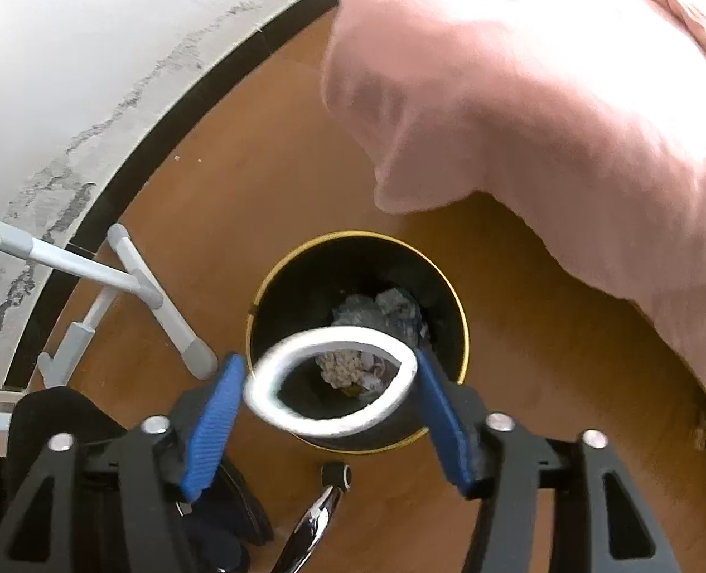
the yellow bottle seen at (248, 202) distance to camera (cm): no yellow bottle visible
shallower of the surface at (194, 260) and the pink cover seen at (578, 103): pink cover seen at (578, 103)
